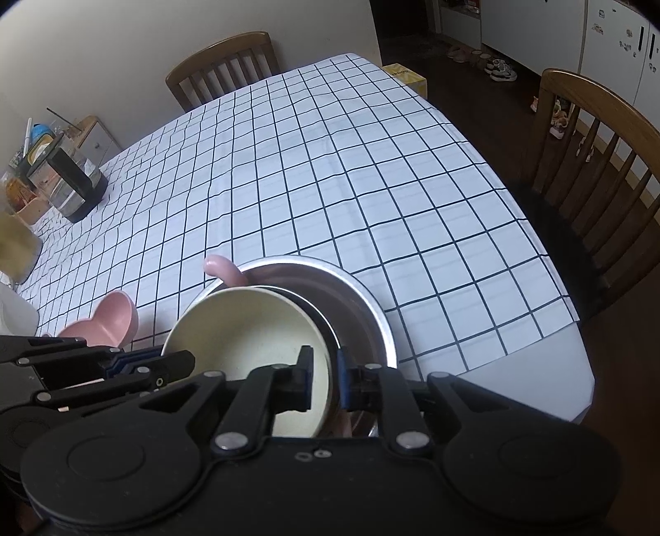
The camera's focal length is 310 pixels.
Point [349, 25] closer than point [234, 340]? no
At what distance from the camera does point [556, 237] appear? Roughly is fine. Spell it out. fifty-nine centimetres
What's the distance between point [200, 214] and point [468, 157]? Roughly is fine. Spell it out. thirty-six centimetres
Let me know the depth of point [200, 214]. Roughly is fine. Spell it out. thirty-nine centimetres
